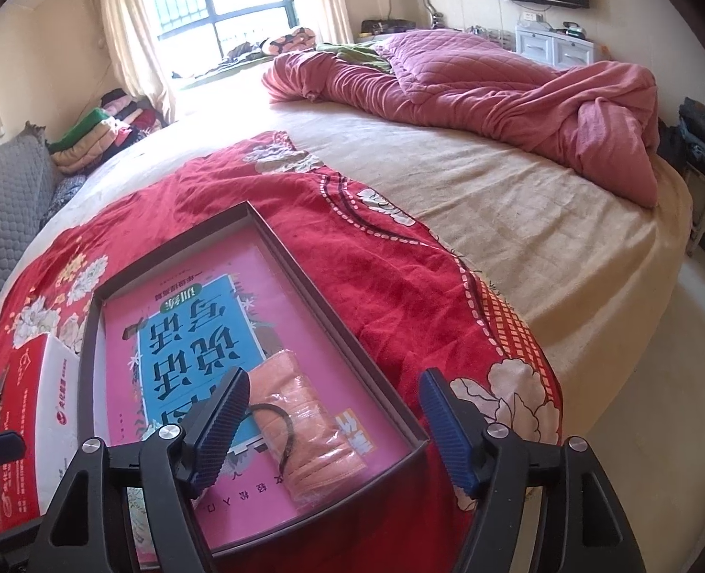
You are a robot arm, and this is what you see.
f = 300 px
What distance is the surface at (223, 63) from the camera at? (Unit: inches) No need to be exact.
86 in
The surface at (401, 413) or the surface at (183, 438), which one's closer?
the surface at (183, 438)
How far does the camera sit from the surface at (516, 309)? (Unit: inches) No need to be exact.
8 in
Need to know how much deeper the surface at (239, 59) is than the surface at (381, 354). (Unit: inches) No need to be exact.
78 in
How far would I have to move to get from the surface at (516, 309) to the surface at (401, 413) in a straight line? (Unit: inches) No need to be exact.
5 in
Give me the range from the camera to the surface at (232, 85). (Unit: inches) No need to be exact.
84 in
